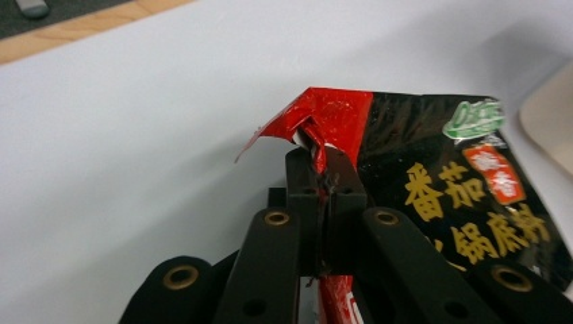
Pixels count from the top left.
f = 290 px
* **camera-to-surface at x=491, y=239 distance (millimetres):** 110
* **spatial distance the surface at x=31, y=201 to the surface at x=323, y=276 (millimetres):** 129
* **the surface at x=289, y=126 distance to camera (millimetres):** 101
